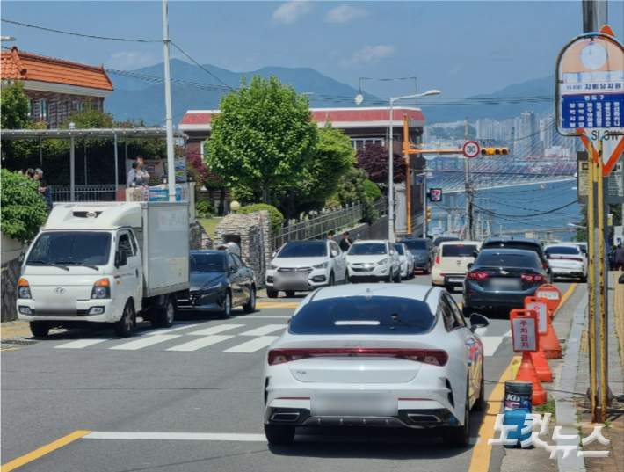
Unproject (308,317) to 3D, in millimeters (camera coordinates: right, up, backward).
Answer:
(-28, -733, -8586)

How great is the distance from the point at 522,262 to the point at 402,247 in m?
19.5

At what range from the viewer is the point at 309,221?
152 feet

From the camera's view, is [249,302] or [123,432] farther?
[249,302]

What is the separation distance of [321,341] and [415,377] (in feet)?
2.73

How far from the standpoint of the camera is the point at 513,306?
822 inches

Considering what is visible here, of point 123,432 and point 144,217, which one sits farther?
point 144,217

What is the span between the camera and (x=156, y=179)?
38812 mm

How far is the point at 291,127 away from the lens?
45.1 meters

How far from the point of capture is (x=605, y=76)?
880 cm

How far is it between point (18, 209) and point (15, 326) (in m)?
4.84

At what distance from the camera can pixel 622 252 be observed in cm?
4391

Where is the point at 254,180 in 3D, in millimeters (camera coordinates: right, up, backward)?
(-2747, 2642, -45688)

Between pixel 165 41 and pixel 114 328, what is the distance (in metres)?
15.0

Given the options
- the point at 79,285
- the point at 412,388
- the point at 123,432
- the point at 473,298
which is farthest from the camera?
the point at 473,298

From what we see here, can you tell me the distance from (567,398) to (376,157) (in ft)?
227

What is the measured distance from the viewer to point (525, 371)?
400 inches

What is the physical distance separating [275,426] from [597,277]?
3.25 m

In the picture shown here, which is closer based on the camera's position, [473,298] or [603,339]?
[603,339]

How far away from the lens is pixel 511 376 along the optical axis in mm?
12859

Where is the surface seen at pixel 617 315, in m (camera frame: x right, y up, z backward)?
(6.66, -1.72, -20.88)

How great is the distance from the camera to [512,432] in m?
8.51

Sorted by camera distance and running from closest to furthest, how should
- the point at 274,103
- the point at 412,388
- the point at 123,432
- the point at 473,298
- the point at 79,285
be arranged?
the point at 412,388
the point at 123,432
the point at 79,285
the point at 473,298
the point at 274,103
